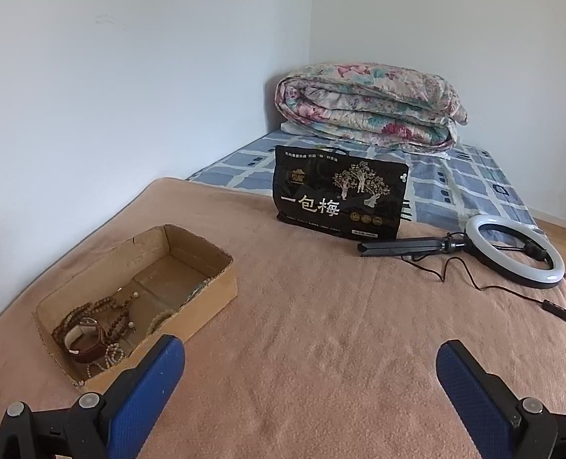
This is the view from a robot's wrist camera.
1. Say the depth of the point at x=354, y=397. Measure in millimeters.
285 mm
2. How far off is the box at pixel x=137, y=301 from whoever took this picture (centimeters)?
39.9 cm
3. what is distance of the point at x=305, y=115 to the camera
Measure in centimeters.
114.6 cm
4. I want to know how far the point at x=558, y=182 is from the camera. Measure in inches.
47.4 in
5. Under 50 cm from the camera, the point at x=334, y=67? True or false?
false
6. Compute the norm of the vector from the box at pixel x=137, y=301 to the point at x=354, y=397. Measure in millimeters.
320 mm
